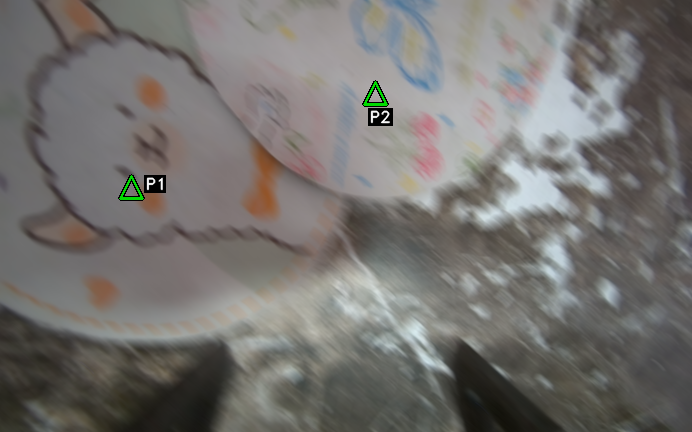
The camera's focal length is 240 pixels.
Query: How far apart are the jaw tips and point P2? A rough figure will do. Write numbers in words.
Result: eleven centimetres
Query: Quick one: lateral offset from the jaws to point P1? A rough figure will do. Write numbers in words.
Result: left nine centimetres
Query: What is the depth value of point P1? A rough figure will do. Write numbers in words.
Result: ten centimetres
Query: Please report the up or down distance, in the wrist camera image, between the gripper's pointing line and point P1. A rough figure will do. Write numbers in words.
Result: up five centimetres
